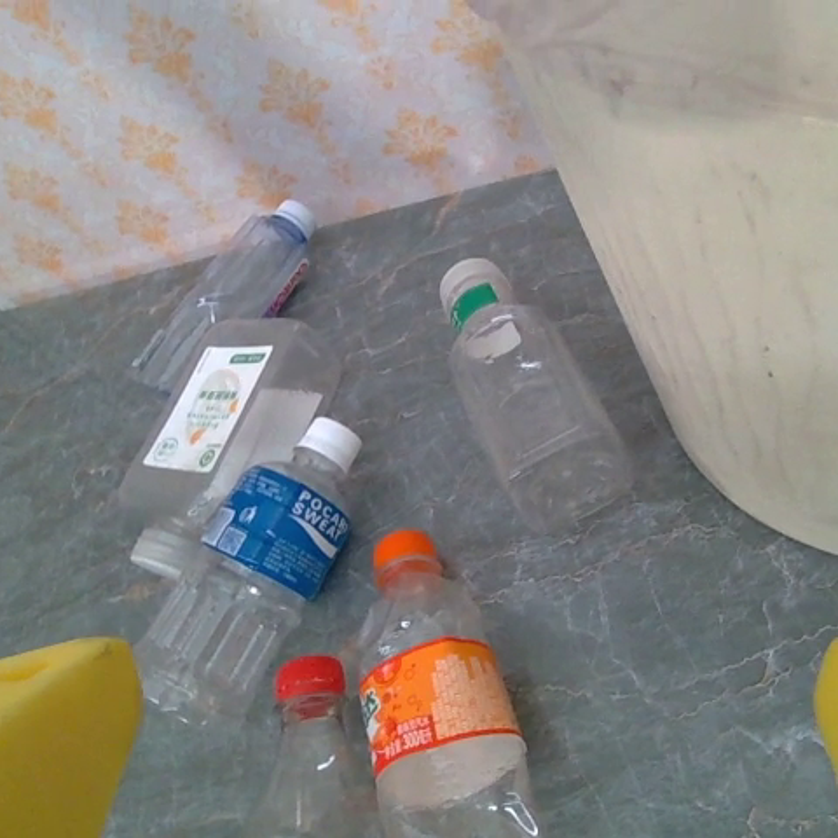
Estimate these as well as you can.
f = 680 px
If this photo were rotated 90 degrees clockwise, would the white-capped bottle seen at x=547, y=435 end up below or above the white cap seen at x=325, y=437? below
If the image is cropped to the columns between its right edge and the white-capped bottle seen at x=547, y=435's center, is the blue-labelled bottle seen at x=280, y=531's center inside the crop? no
